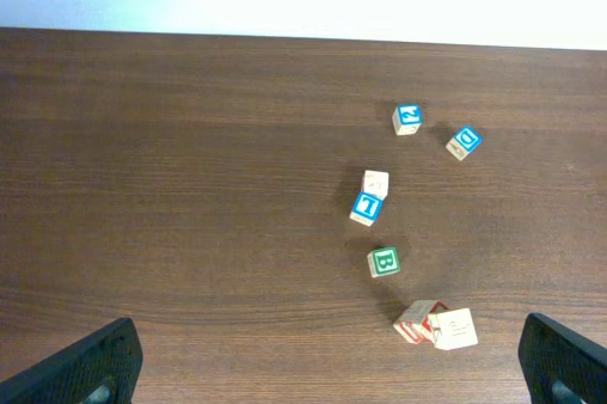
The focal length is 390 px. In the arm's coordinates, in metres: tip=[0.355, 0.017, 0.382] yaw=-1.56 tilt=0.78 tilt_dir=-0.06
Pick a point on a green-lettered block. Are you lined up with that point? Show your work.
Green-lettered block: at (384, 257)
Going straight down, the gripper lands at: (309, 332)
Offset right in the picture ≈ 0.088 m
Offset up in the picture ≈ 0.088 m
Picture right, in the arm's axes = (cos(yaw), sin(yaw)) = (cos(-1.56), sin(-1.56)) = (0.011, -1.000)
Picture up, in the arm's axes = (-sin(yaw), cos(yaw)) = (1.000, 0.011)
Move = offset right × picture right + offset up × picture up = 0.088 × (0.011, -1.000) + 0.088 × (1.000, 0.011) = (0.089, -0.087) m
Goal = tip + move = (0.355, 0.017) + (0.089, -0.087) = (0.444, -0.070) m
Distance to move = √(0.089² + (-0.087)²) = 0.124 m
Lined up (within 0.02 m)? 0.124 ≥ 0.02, so no
